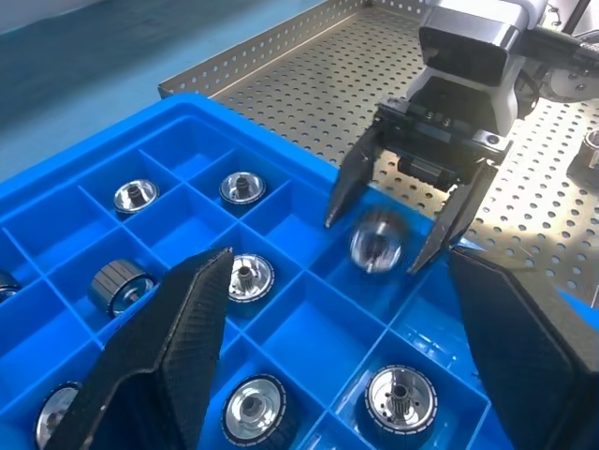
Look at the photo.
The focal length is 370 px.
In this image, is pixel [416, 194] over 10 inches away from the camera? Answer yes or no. Yes
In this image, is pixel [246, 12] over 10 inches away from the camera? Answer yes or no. Yes
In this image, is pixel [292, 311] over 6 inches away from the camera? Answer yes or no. Yes
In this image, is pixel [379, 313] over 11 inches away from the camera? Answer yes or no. No
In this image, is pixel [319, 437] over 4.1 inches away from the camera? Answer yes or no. Yes
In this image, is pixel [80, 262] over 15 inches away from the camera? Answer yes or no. No
